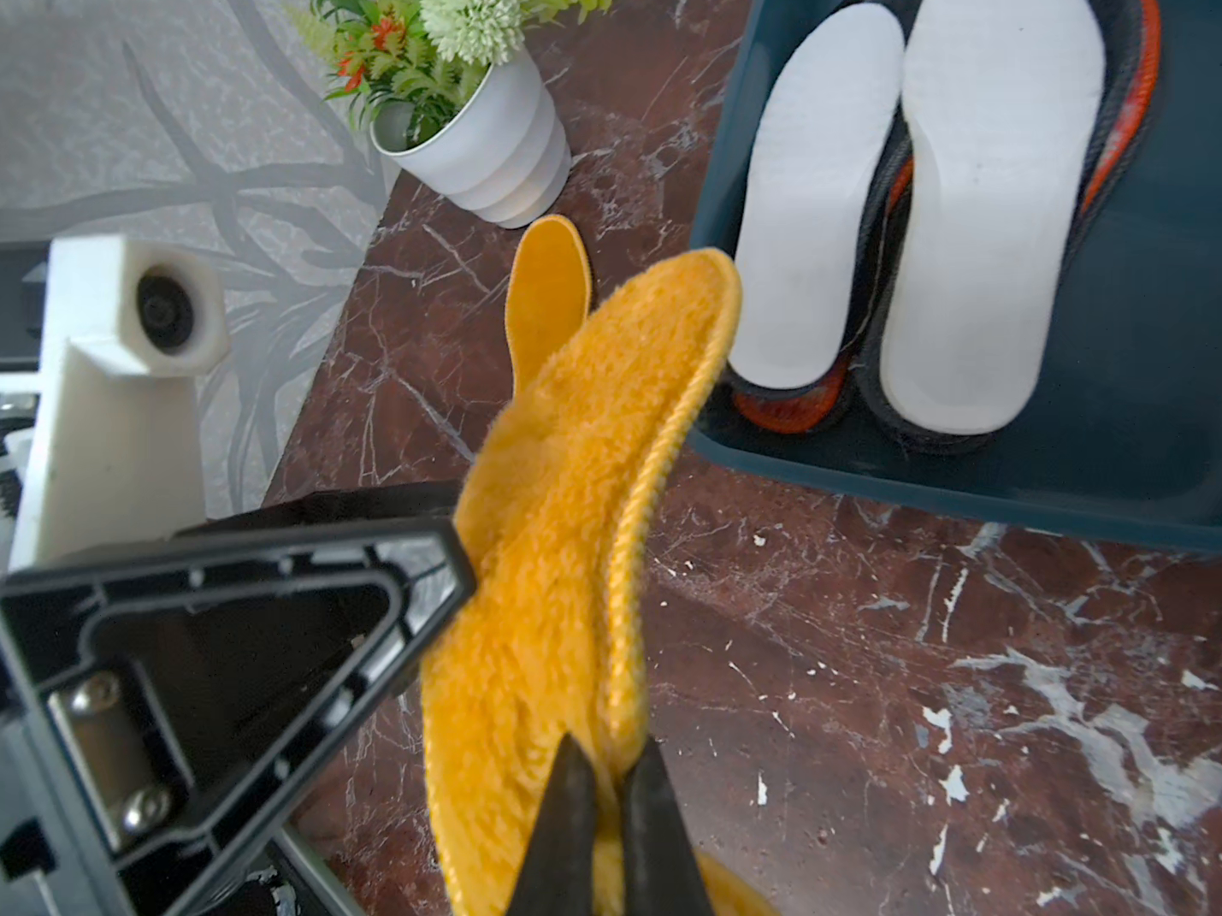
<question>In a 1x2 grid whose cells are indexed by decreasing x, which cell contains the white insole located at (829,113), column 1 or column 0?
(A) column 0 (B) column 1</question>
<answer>(A) column 0</answer>
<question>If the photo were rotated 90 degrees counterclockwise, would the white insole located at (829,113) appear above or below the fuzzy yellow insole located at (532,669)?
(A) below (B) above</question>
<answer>(B) above</answer>
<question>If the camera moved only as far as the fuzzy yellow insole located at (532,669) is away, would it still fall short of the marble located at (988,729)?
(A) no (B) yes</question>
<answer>(B) yes</answer>
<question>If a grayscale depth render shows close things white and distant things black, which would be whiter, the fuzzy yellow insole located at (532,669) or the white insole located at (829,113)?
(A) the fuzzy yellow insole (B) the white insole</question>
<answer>(A) the fuzzy yellow insole</answer>
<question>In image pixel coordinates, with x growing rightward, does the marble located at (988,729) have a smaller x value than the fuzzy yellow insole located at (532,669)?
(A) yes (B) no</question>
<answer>(B) no</answer>
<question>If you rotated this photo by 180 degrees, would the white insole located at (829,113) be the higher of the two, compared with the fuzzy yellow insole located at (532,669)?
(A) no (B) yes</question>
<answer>(A) no</answer>
